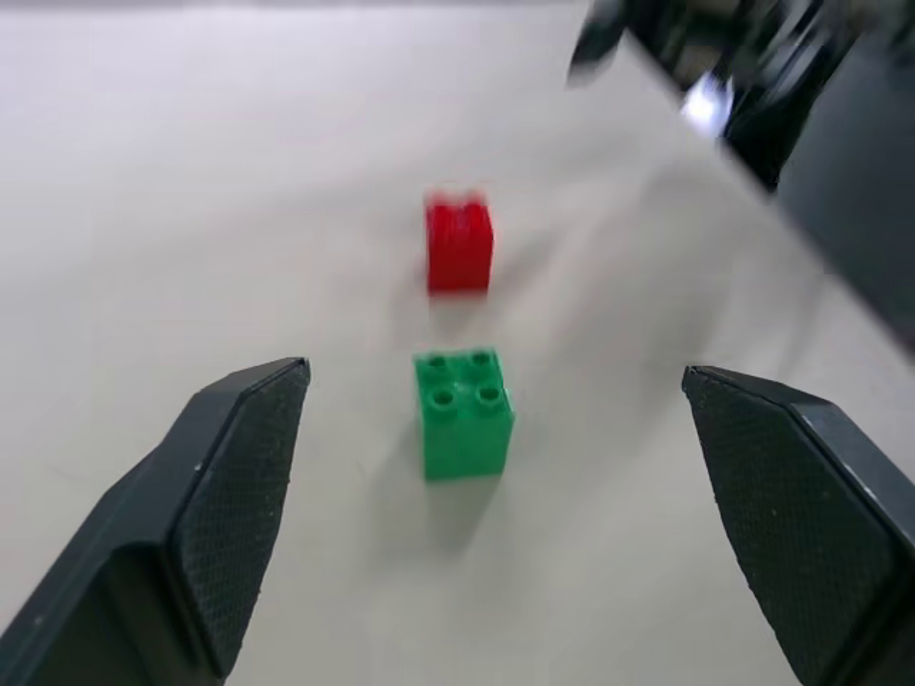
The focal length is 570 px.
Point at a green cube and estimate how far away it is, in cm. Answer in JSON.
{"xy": [465, 406], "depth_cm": 18.3}
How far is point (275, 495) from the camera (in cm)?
8.4
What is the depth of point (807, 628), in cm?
6.9
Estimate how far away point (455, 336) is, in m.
0.259
